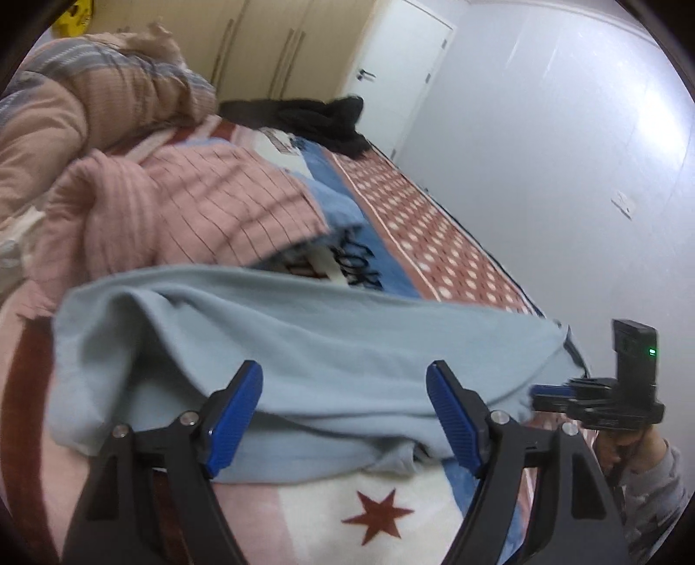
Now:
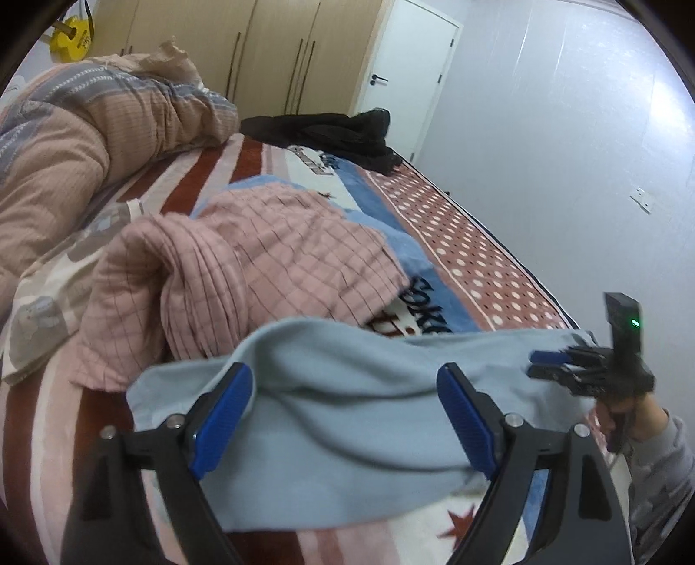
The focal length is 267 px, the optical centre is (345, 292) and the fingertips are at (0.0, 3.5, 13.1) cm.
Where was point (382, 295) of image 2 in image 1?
[290, 233]
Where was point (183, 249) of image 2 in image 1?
[107, 175]
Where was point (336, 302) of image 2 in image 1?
[236, 231]
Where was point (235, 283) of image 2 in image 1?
[146, 208]
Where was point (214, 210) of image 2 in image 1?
[155, 161]
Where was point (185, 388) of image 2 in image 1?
[94, 308]
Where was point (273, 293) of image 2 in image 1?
[180, 221]
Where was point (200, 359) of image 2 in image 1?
[106, 276]
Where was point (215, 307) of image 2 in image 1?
[123, 225]
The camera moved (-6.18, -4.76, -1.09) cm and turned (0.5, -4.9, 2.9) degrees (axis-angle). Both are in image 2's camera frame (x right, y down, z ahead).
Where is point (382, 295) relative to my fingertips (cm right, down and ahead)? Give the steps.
Match in image 1: (290, 233)
Lens distortion: small
Corrected for the turn = (290, 233) rotated by (-0.5, 4.9, -2.9) degrees = (311, 238)
Parallax in x = 311 - 382 = -71 px
Pixels from centre = 311 - 345 = -34 px
Depth = (focal length * move right - pixels from centre * move ahead) / parallax = (267 * (-6.18) - (-34) * (-1.09)) / (-71) = (-1650.06 - 37.06) / (-71) = -1687.12 / (-71) = 23.8 cm
Right of the camera = (x - centre x) * depth / focal length = (382 - 345) * 23.8 / 267 = 3.3 cm
Down from the camera = (y - centre y) * depth / focal length = (295 - 292) * 23.8 / 267 = 0.3 cm
Offset = (right, down, depth) - fingertips = (3.3, 0.3, 23.8) - (0.0, 3.5, 13.1) = (3.3, -3.2, 10.7) cm
Between the fingers? no
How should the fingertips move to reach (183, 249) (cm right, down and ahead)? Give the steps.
Match in image 1: (107, 175)
Lens distortion: too large to triangulate
Depth: about 14.4 cm
Right of the camera: about -10.2 cm
Down from the camera: about -2.7 cm
Offset = (right, down, depth) - fingertips = (-10.2, -2.7, 14.4) - (0.0, 3.5, 13.1) = (-10.2, -6.2, 1.3) cm
Between the fingers? no
